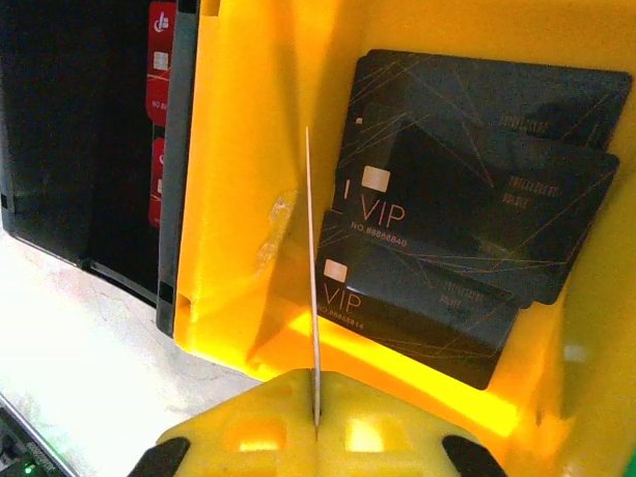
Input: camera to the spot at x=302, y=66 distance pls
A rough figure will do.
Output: 133 millimetres
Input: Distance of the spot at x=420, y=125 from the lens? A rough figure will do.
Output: 153 millimetres
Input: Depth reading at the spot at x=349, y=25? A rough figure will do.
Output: 148 millimetres
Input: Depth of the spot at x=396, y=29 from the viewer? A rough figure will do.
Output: 152 millimetres
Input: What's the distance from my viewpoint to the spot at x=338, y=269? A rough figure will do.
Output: 185 millimetres
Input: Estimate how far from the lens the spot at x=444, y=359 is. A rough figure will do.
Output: 171 millimetres
